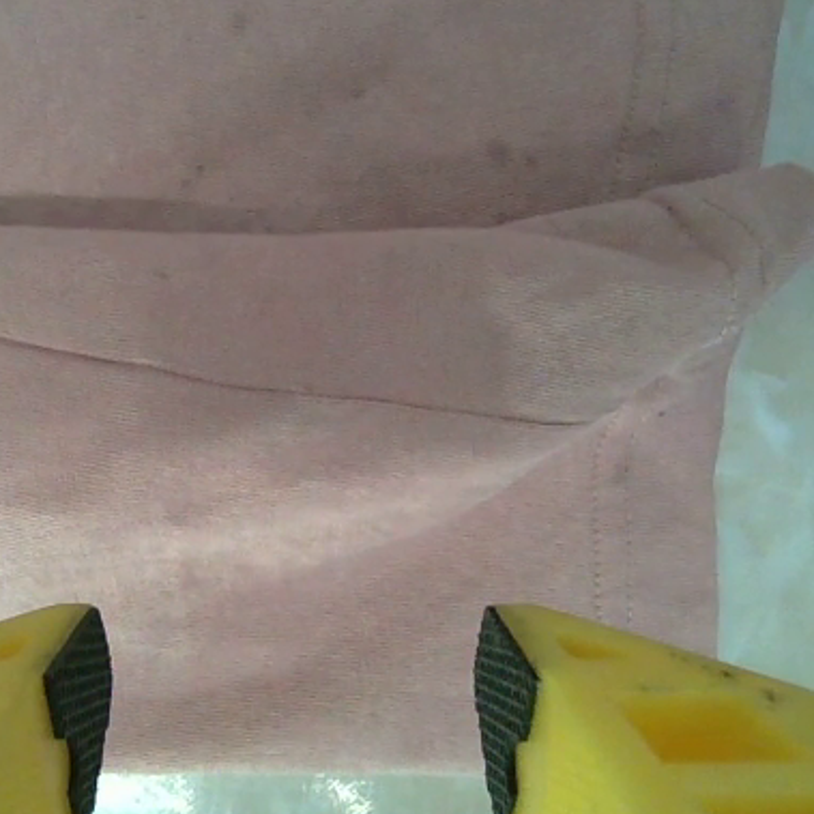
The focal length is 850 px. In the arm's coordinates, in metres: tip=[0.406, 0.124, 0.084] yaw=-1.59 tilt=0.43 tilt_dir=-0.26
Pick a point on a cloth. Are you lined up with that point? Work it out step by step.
Cloth: at (220, 286)
Going straight down, the gripper lands at: (251, 494)
Offset right in the picture ≈ -0.007 m
Offset up in the picture ≈ 0.040 m
Picture right, in the arm's axes = (cos(yaw), sin(yaw)) = (cos(-1.59), sin(-1.59)) = (-0.019, -1.000)
Picture up, in the arm's axes = (-sin(yaw), cos(yaw)) = (1.000, -0.019)
Move = offset right × picture right + offset up × picture up = -0.007 × (-0.019, -1.000) + 0.040 × (1.000, -0.019) = (0.040, 0.006) m
New position = tip + move = (0.406, 0.124) + (0.040, 0.006) = (0.446, 0.130) m
Distance to move = √(0.040² + 0.006²) = 0.040 m
Lined up (within 0.02 m)? 0.040 ≥ 0.02, so no
